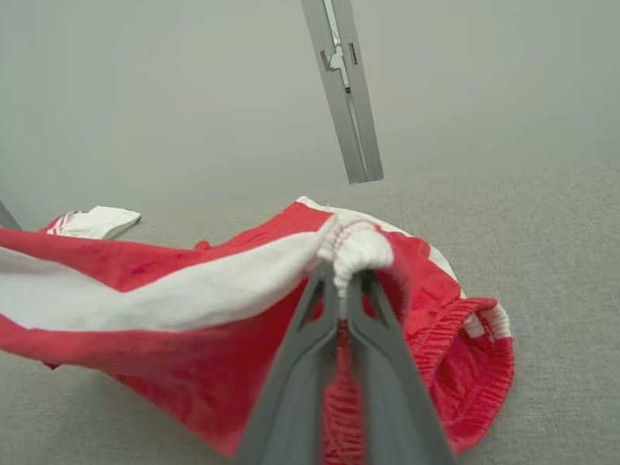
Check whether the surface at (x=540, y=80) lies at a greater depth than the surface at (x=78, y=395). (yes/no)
Yes.
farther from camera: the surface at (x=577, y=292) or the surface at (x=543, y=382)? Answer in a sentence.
The surface at (x=577, y=292) is the more distant one.
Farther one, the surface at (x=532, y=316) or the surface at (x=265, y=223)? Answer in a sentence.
The surface at (x=265, y=223) is further away.
